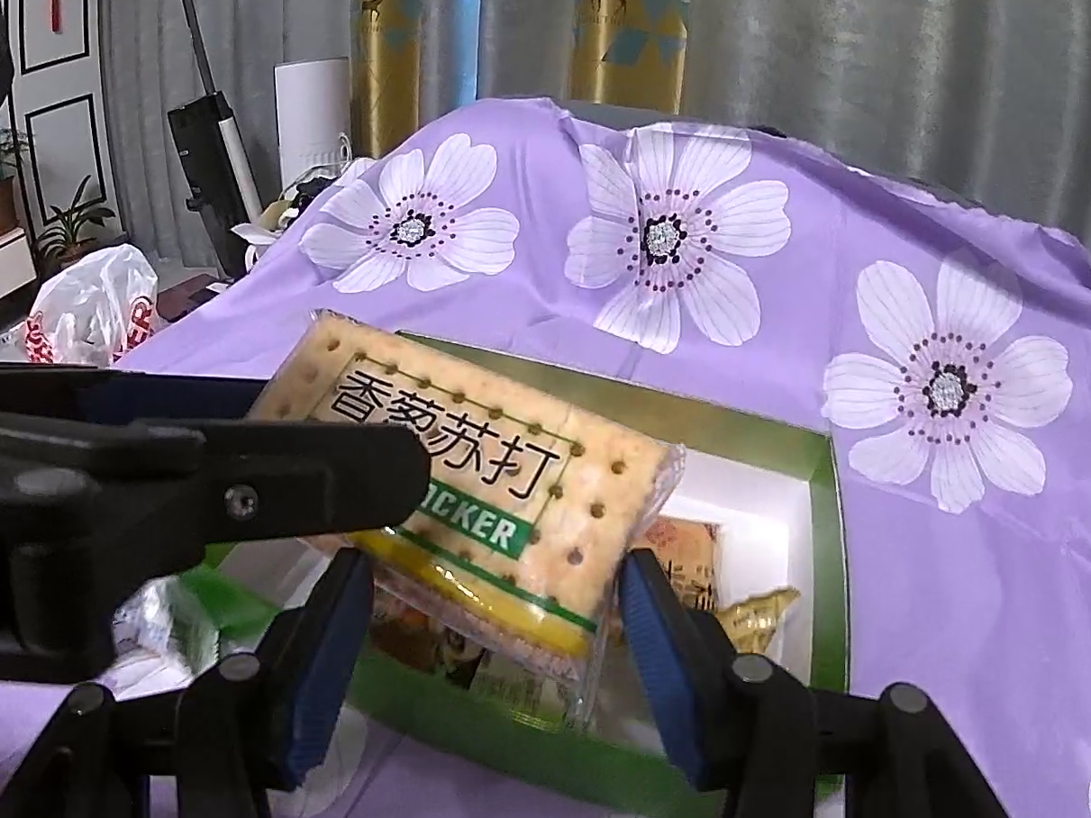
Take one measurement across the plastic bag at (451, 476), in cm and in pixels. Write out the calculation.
True span: about 5.6 cm
Edge pixels: (398, 596), (497, 374)
Apparent span = sqrt((497 - 398)^2 + (596 - 374)^2) = 243 px
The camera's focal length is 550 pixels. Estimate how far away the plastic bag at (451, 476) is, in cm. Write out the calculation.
Distance = focal length * true span / apparent span = 550 * 5.6 / 243 = 12.7 cm
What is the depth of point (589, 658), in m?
0.103
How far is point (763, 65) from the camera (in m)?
0.667
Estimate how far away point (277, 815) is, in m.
0.167
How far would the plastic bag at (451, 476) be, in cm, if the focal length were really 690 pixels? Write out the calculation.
Distance = focal length * true span / apparent span = 690 * 5.6 / 243 = 15.9 cm
